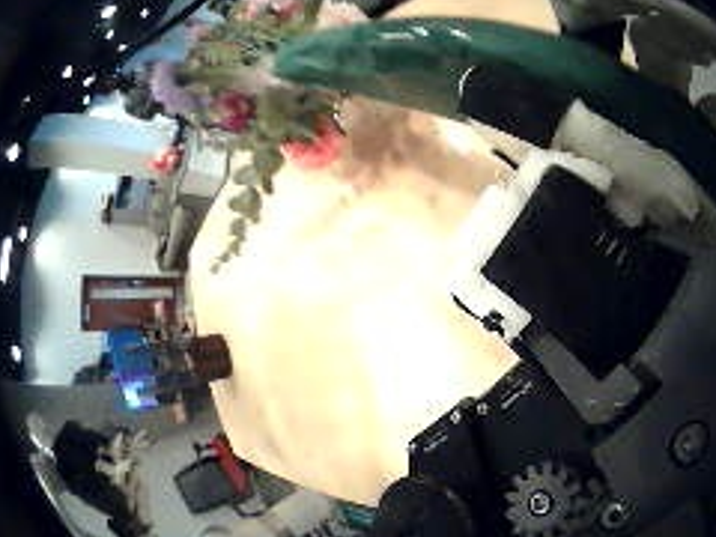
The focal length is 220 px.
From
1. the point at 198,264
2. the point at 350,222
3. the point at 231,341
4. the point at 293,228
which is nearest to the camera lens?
the point at 350,222

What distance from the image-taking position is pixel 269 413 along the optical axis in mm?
399

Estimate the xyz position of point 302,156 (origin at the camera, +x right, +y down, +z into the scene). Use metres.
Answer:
(-0.068, -0.132, 0.253)

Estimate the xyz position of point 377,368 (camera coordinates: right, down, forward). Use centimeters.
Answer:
(2.0, 11.4, 24.4)

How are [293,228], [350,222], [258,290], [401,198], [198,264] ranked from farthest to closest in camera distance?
[198,264]
[258,290]
[293,228]
[350,222]
[401,198]

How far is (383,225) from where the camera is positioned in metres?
0.25

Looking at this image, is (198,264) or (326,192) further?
(198,264)

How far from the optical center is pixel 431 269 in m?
0.21

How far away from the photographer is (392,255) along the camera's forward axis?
23.8 centimetres

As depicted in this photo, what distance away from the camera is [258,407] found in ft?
1.41

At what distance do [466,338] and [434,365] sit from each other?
44 millimetres

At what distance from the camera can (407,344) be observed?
22.2cm

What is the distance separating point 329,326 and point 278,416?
0.25 metres

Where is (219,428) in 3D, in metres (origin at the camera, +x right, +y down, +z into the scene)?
(-1.547, 1.658, 1.883)

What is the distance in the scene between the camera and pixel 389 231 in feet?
0.79

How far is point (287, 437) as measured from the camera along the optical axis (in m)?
0.36

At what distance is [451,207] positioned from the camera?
0.20 meters

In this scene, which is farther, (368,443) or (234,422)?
(234,422)

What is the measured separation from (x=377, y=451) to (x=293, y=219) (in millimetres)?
354

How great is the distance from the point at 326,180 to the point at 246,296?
0.960 ft

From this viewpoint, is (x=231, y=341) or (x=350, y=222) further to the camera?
(x=231, y=341)

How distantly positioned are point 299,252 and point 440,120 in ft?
0.83

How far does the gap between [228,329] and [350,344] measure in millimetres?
400
